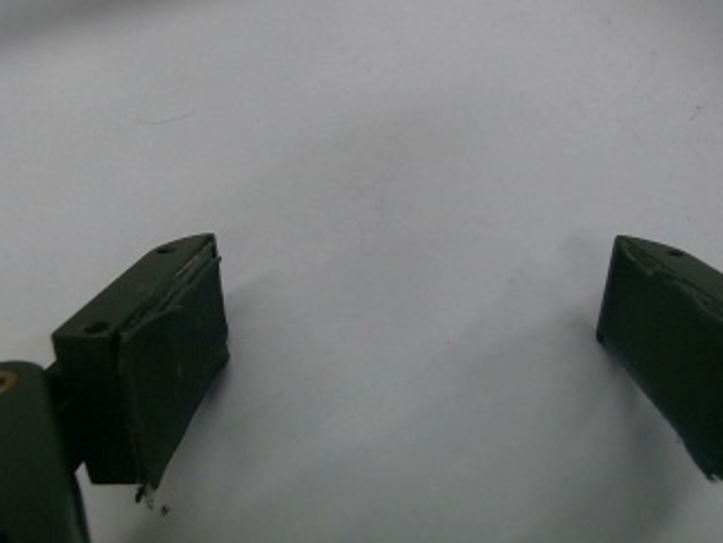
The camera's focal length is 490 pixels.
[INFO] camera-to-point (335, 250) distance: 0.114 metres.
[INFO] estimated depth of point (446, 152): 0.125 metres.
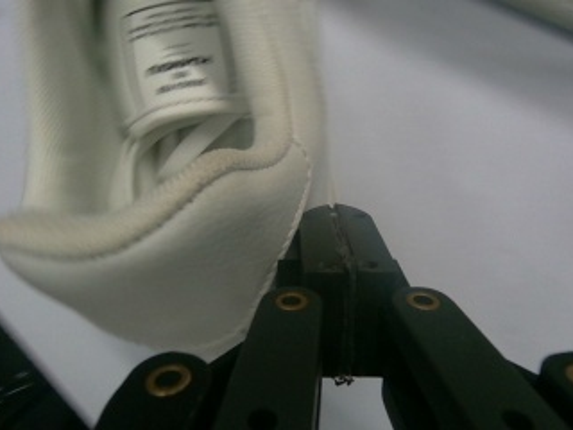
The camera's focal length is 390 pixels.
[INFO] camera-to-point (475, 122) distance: 0.177 metres.
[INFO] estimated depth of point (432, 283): 0.155 metres.
